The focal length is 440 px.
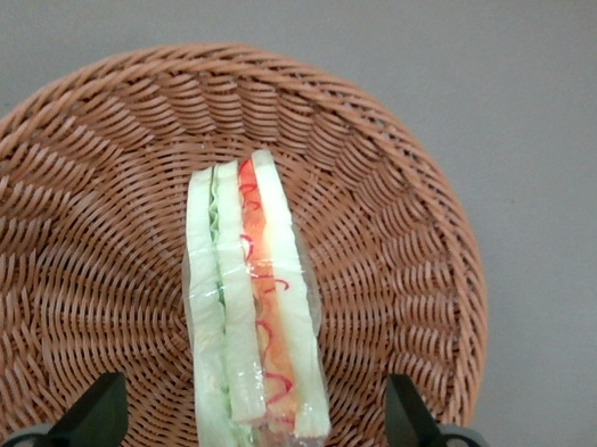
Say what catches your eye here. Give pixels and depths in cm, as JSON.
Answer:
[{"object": "woven basket", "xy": [60, 247], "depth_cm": 26.0}, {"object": "sandwich", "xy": [248, 324], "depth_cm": 16.3}]

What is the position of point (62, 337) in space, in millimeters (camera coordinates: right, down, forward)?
(-142, 68, 259)

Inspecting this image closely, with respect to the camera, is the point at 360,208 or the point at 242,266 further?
the point at 360,208

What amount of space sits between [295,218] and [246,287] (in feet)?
0.321

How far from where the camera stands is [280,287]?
0.560ft

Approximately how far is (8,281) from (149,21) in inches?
6.91

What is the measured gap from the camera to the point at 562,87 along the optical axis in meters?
0.294

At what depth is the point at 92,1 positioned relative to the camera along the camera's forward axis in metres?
0.270

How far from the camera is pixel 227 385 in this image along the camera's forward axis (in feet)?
0.508

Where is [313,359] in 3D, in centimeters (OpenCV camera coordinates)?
(0.6, 5.1, 16.2)

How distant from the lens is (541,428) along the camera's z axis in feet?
0.977

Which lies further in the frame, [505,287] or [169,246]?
[505,287]

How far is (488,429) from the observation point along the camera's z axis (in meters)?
0.295

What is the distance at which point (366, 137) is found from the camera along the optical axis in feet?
0.750

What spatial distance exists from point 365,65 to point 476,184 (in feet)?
0.347

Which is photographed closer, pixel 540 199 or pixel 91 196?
pixel 91 196

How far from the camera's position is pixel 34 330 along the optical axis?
260mm

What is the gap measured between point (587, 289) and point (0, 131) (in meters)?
0.362
